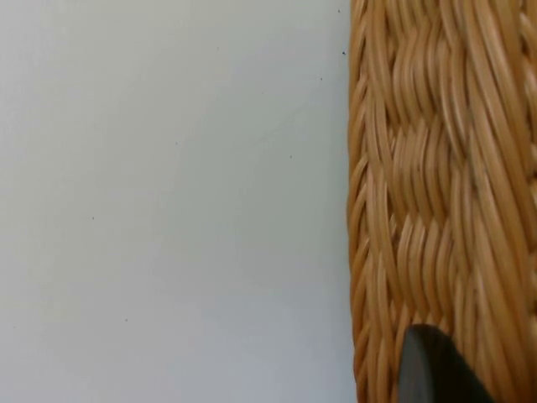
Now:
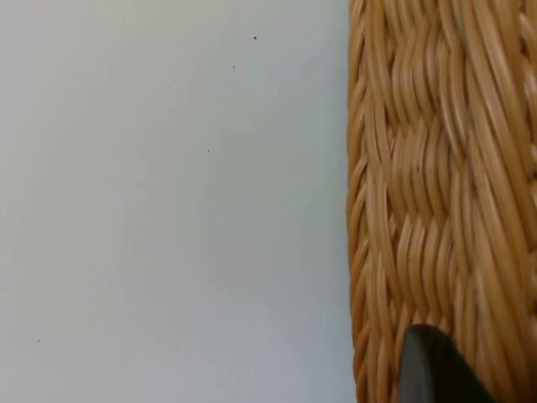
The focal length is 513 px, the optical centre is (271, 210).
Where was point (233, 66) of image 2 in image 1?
[321, 77]
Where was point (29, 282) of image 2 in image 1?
[124, 264]
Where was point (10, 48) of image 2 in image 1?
[126, 47]
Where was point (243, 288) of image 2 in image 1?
[313, 290]
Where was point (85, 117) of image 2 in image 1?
[186, 115]
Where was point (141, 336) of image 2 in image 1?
[217, 325]
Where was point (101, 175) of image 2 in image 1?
[195, 170]
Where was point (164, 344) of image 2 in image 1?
[237, 336]
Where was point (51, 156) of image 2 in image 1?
[154, 149]
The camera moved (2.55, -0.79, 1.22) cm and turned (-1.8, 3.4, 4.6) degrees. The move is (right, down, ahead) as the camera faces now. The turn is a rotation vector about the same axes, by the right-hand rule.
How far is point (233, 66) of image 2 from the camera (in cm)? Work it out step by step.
Same point in image 1: (321, 77)
Lens distortion: small
With the camera's turn undone = (321, 77) rotated by (1.8, -3.4, -4.6) degrees = (279, 58)
Shift in x = 279 - 233 = 46 px
Pixels from centre = 279 - 271 = 8 px
Depth = (focal length * move right - pixels from centre * move ahead) / shift = (513 * 2.55 - 8 * 1.22) / 46 = (1308.15 - 9.76) / 46 = 1298.39 / 46 = 28.2 cm
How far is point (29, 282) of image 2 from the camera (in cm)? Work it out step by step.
Same point in image 1: (124, 264)
Lens distortion: small
With the camera's turn undone = (124, 264) rotated by (1.8, -3.4, -4.6) degrees = (95, 262)
Shift in x = 95 - 29 = 66 px
Pixels from centre = 95 - 271 = -176 px
Depth = (focal length * move right - pixels from centre * move ahead) / shift = (513 * 2.55 - (-176) * 1.22) / 66 = (1308.15 - (-214.72)) / 66 = 1522.87 / 66 = 23.1 cm
